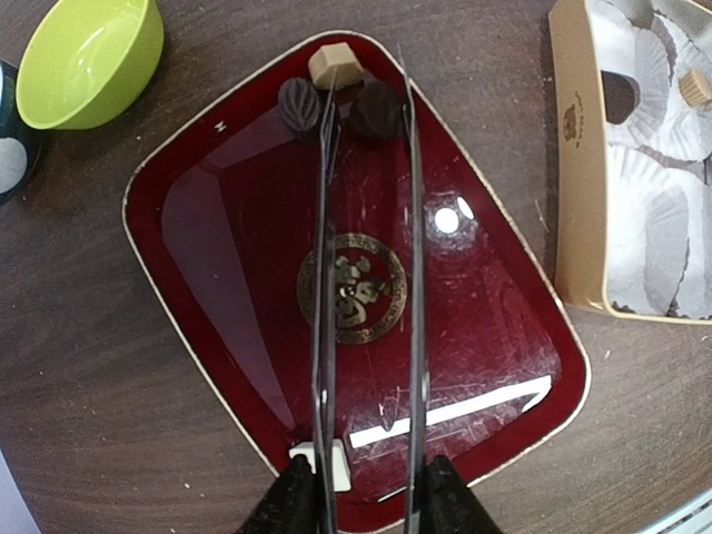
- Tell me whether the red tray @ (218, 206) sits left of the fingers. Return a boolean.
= True
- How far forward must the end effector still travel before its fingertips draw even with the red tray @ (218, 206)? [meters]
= 0.126
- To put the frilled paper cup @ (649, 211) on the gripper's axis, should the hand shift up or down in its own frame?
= up
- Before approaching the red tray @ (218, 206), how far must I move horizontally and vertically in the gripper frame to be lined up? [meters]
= left 0.082, up 0.043
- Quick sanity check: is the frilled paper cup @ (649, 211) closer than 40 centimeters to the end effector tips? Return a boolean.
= True
